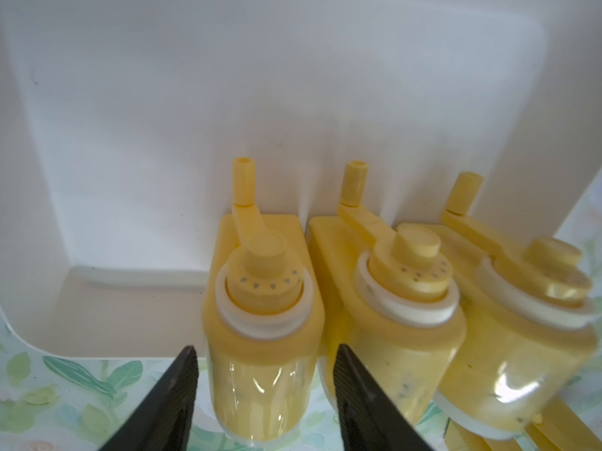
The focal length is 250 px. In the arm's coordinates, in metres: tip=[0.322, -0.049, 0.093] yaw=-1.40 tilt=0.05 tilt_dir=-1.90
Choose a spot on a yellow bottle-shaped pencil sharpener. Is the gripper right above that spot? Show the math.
Yellow bottle-shaped pencil sharpener: at (262, 312)
Going straight down, the gripper lands at: (269, 361)
Offset right in the image ≈ -0.002 m
Offset up in the image ≈ 0.027 m
Image right, in the arm's axes = (cos(yaw), sin(yaw)) = (cos(-1.40), sin(-1.40)) = (0.170, -0.985)
Image up, in the arm's axes = (-sin(yaw), cos(yaw)) = (0.985, 0.170)
Move = offset right × image right + offset up × image up = -0.002 × (0.170, -0.985) + 0.027 × (0.985, 0.170) = (0.026, 0.007) m
New position = tip + move = (0.322, -0.049) + (0.026, 0.007) = (0.348, -0.042) m
Length of the move = √(0.026² + 0.007²) = 0.027 m
Lined up (within 0.02 m)? 0.027 ≥ 0.02, so no
